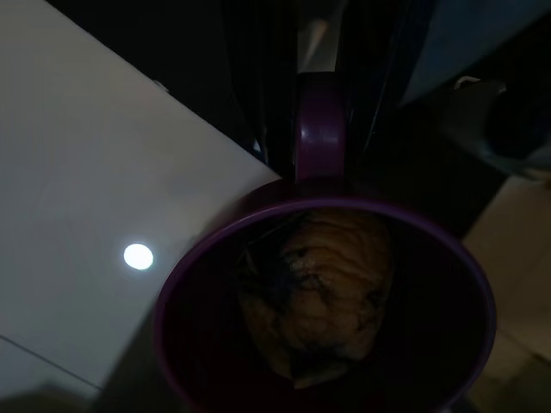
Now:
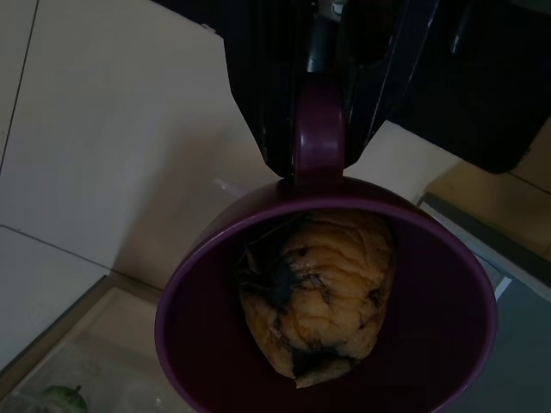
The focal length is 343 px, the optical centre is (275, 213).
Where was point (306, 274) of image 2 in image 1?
moved
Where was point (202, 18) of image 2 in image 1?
[158, 75]
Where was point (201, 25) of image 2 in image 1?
[153, 81]
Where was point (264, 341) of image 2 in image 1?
moved
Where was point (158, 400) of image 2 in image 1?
out of view
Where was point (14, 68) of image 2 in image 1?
out of view
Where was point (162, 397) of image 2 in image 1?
out of view
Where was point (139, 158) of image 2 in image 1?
[54, 201]
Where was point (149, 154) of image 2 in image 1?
[66, 199]
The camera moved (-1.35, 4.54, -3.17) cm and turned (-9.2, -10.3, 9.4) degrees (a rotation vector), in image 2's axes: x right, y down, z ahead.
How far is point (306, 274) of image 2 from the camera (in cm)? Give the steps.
Same point in image 1: it moved, so can't triangulate
Depth by eye ~ 11.1 cm
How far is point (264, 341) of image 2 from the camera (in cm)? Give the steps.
Same point in image 1: it moved, so can't triangulate
Depth by eye ~ 12.5 cm
